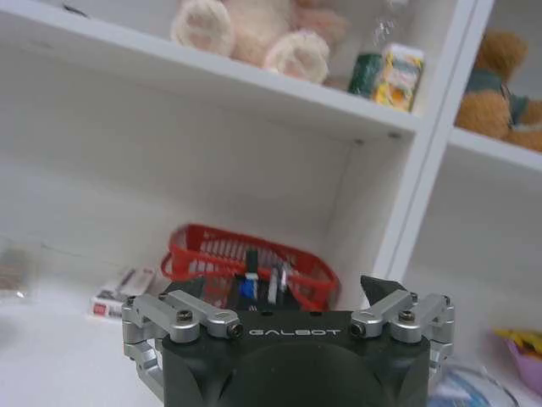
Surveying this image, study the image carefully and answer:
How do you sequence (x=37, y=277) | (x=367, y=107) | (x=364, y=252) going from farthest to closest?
(x=37, y=277) > (x=364, y=252) > (x=367, y=107)

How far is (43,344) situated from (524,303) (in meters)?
0.822

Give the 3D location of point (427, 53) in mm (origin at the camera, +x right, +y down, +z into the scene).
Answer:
(192, -182, 393)

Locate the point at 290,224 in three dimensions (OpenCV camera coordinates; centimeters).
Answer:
(4.4, 3.4, 62.2)

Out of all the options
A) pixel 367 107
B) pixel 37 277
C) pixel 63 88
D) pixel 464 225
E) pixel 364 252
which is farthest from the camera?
pixel 464 225

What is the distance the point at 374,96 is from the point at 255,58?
0.530ft

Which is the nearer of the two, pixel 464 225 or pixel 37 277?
pixel 37 277

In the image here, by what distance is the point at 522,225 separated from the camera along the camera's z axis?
2.098 feet

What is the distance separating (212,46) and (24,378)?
0.382 meters

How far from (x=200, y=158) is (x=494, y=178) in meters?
0.492

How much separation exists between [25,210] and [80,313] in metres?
0.276

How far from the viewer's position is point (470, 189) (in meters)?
0.625

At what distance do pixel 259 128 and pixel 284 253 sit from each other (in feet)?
0.760

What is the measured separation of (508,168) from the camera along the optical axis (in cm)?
42.0

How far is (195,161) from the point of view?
1.952 feet

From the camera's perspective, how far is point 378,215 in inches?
16.29

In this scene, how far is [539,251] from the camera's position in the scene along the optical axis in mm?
649

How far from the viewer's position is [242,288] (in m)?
0.354

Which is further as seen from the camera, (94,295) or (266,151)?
(266,151)

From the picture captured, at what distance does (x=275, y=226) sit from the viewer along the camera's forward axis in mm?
621

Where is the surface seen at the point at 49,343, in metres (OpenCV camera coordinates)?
(-0.239, 0.151, 0.362)

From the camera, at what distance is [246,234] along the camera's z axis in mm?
618

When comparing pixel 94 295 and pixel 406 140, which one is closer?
pixel 406 140
